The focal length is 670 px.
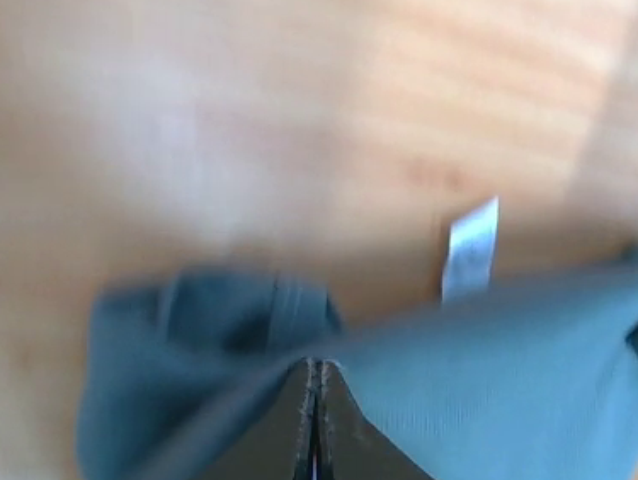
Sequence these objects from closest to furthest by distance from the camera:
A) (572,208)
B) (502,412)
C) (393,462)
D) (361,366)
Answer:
(393,462) → (361,366) → (502,412) → (572,208)

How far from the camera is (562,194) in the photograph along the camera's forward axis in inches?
9.00

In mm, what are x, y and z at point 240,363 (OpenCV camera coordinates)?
(-19, 30, 160)

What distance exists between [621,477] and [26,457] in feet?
0.702

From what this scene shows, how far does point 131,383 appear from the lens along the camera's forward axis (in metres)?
0.150

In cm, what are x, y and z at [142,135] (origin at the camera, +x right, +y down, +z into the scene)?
(-4.0, -2.3, 15.2)

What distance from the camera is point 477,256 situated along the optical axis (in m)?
0.217

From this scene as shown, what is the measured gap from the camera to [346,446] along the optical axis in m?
0.095

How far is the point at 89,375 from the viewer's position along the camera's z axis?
15.4cm

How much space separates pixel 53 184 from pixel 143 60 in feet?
0.110

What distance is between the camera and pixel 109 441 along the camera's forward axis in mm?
153

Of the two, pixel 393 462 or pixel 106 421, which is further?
pixel 106 421

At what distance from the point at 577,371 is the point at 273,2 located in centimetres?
14.6

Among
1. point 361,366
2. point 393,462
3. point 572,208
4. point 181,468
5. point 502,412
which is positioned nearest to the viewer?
point 393,462

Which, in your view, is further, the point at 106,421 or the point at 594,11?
the point at 594,11

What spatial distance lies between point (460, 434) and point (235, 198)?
0.330ft

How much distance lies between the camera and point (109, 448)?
154mm

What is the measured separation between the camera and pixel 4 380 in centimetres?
15.4

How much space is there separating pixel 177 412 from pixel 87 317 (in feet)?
0.105

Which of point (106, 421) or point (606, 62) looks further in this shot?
point (606, 62)

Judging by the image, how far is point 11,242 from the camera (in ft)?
0.477

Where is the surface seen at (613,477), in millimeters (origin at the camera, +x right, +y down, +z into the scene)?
(113, 91, 248)

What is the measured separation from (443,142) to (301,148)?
0.046 metres
